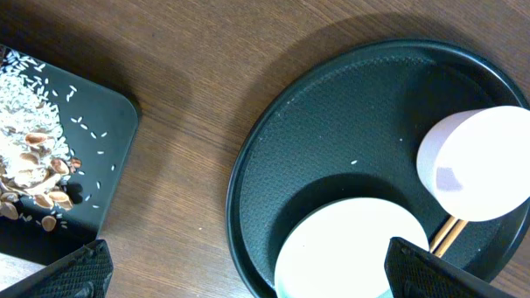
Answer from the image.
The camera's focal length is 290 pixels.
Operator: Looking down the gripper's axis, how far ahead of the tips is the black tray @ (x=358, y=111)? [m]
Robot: 0.224 m
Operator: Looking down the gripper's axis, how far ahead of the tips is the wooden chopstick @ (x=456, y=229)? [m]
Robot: 0.204 m
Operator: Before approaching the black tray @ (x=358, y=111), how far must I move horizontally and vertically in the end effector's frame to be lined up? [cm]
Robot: 11.5 cm to the right / 2.1 cm down
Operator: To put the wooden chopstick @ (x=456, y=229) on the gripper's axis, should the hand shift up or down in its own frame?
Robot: down
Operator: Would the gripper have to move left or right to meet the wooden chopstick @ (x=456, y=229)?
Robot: right
